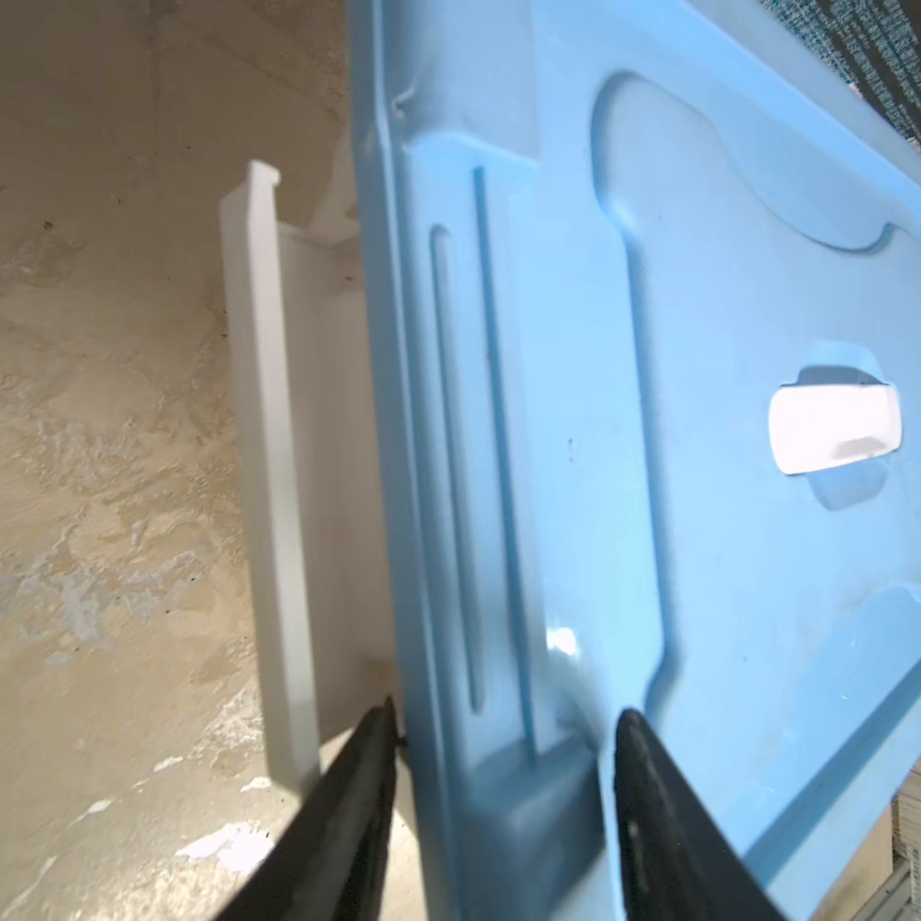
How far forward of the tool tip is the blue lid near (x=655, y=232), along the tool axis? 76 millimeters
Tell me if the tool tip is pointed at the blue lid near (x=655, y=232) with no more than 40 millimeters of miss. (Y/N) N
